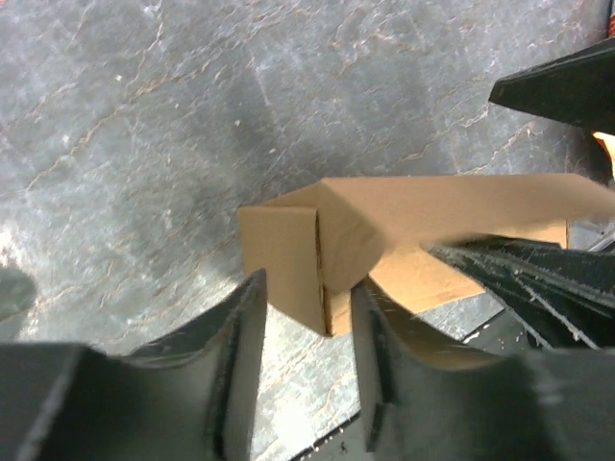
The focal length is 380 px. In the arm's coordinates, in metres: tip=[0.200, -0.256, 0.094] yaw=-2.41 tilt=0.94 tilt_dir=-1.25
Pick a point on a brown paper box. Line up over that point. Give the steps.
Brown paper box: at (336, 230)
Where the gripper would land: (297, 277)
Gap right in the picture ~ 0.004 m
Gap up in the picture ~ 0.021 m
Picture right, in the arm's axes = (cos(yaw), sin(yaw)) = (cos(-2.41), sin(-2.41)) = (-0.744, -0.668)
Picture up, in the arm's axes = (-sin(yaw), cos(yaw)) = (0.668, -0.744)
Move = gap right * picture right + gap up * picture up = 0.004 * (-0.744, -0.668) + 0.021 * (0.668, -0.744) = (0.011, -0.018) m
New position = tip + move = (0.200, -0.256) + (0.011, -0.018) = (0.211, -0.274) m
Length of the move = sqrt(0.011**2 + (-0.018)**2) = 0.021 m
Already lined up (within 0.02 m)? 0.021 >= 0.02, so no
